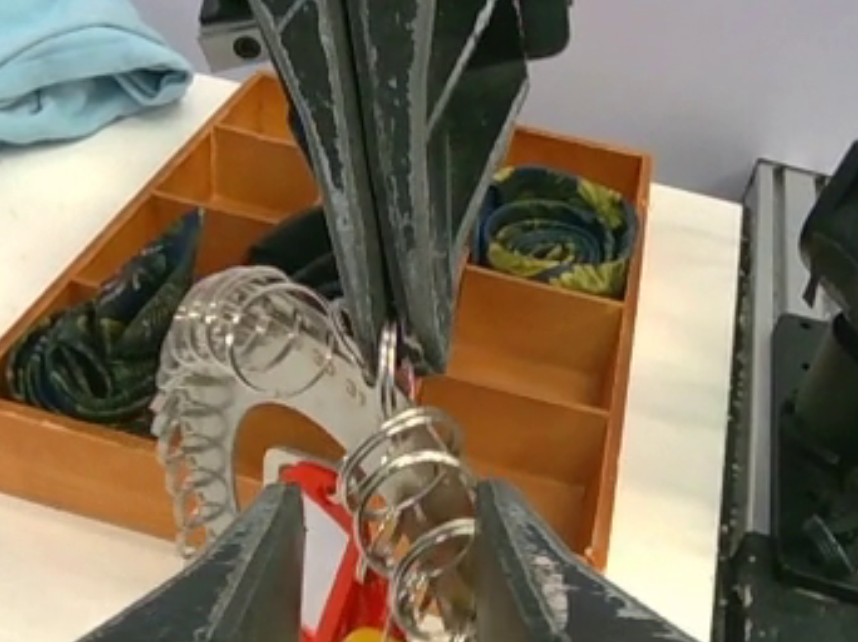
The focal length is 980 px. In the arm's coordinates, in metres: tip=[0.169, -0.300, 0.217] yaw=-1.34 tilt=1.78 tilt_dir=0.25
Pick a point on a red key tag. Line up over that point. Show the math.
Red key tag: pixel (327, 527)
Spot straight below the gripper: (380, 556)
Offset right in the image ~ -0.010 m
Offset up in the image ~ 0.011 m
Image right, in the arm's axes = (cos(yaw), sin(yaw)) = (cos(-1.34), sin(-1.34)) = (0.229, -0.973)
Image up, in the arm's axes = (-sin(yaw), cos(yaw)) = (0.973, 0.229)
Move = offset right * image right + offset up * image up = -0.010 * (0.229, -0.973) + 0.011 * (0.973, 0.229) = (0.008, 0.012) m
New position = tip + move = (0.169, -0.300) + (0.008, 0.012) = (0.177, -0.288) m
Distance to move = sqrt(0.008**2 + 0.012**2) = 0.014 m
Lined up before the move (within 0.02 m)? 0.014 < 0.02, so yes
